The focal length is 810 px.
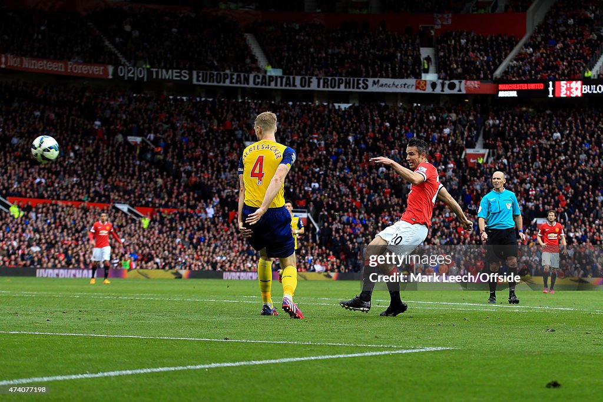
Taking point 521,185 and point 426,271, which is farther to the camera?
point 521,185

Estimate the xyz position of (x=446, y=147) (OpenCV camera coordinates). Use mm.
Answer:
(8265, -3051, 45906)

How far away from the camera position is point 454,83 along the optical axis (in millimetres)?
48875

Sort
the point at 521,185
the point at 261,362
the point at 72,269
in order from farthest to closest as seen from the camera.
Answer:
1. the point at 521,185
2. the point at 72,269
3. the point at 261,362

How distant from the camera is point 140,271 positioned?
34.9 metres

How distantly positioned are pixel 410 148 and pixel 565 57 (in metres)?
41.3

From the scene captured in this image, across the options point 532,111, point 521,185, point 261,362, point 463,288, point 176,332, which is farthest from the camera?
point 532,111

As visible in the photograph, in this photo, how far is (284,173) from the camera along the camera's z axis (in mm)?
10250

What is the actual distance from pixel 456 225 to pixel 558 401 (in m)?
33.6

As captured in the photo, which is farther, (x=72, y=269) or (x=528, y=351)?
(x=72, y=269)

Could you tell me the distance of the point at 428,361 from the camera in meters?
6.32

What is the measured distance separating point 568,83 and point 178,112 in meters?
22.7

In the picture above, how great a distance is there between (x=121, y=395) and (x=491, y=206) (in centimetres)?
1222

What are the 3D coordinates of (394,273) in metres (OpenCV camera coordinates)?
(1.27, 0.99, 10.96)

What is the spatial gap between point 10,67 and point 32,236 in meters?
12.1

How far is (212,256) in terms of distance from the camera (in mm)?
36844

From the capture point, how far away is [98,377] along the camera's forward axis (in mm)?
5438

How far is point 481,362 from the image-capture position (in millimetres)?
6281

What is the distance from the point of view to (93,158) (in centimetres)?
4091

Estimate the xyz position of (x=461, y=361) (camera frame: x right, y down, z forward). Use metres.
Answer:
(1.27, 1.27, 6.38)

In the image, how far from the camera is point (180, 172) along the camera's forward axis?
42.6 meters

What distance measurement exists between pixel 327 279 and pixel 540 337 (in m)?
27.8

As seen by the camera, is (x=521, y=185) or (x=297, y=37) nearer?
(x=521, y=185)
